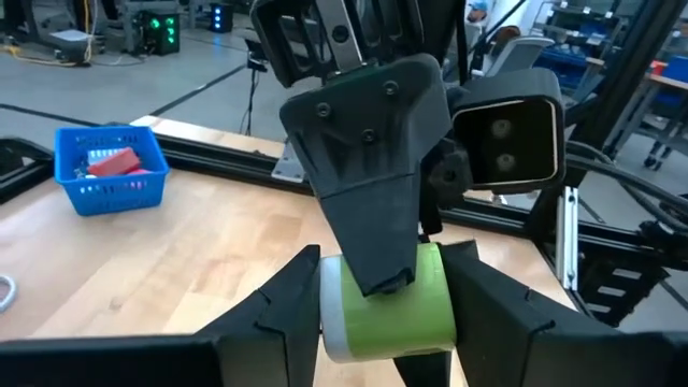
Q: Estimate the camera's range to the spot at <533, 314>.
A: about 0.063 meters
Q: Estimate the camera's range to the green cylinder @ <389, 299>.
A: about 0.089 meters
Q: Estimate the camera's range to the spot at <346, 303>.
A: about 0.089 meters
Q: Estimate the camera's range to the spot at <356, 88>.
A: about 0.118 meters
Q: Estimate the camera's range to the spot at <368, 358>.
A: about 0.092 meters
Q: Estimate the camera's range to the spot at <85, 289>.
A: about 0.332 meters
